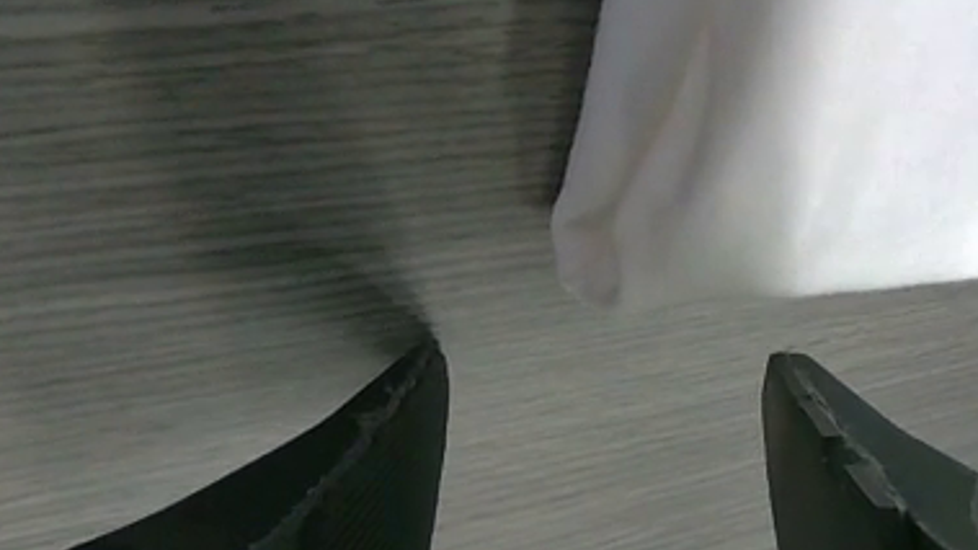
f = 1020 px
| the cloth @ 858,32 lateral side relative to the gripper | right |
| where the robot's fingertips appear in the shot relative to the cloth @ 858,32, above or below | below |
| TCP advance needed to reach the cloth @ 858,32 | 0.009 m |
